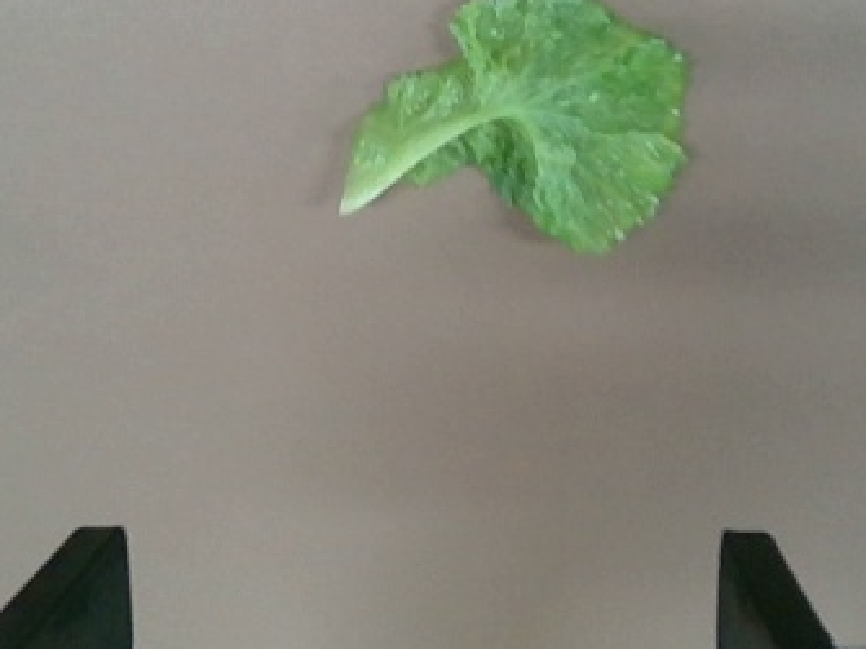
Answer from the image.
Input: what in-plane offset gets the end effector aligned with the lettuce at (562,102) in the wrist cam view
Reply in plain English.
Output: Move the gripper 45 mm to the right and 86 mm up.
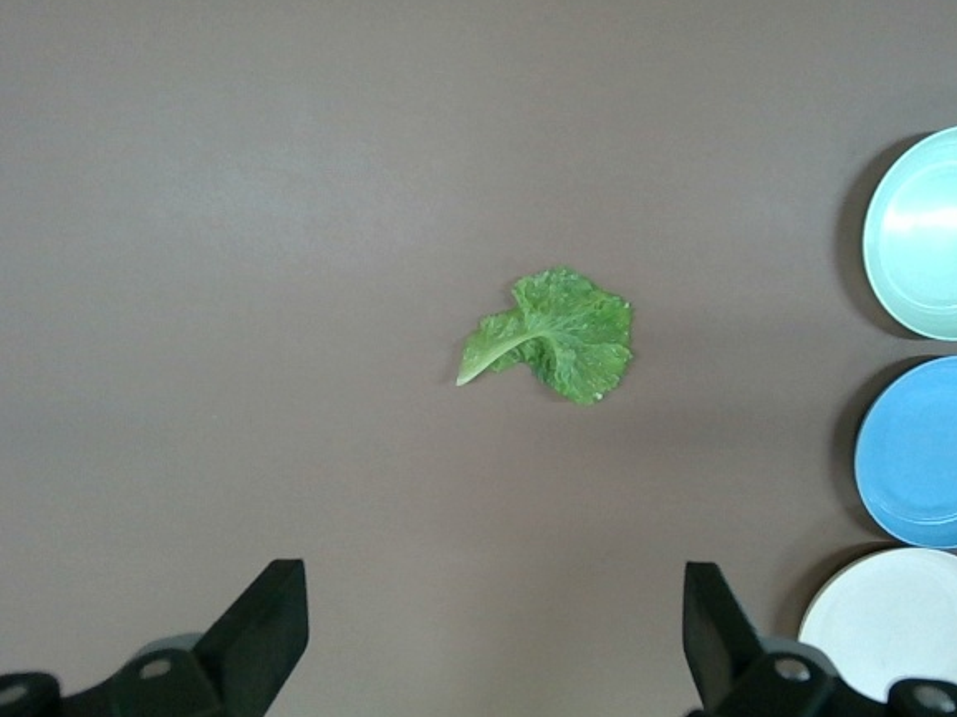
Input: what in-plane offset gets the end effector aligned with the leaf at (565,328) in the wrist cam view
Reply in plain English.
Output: Move the gripper 38 mm to the right and 50 mm up.
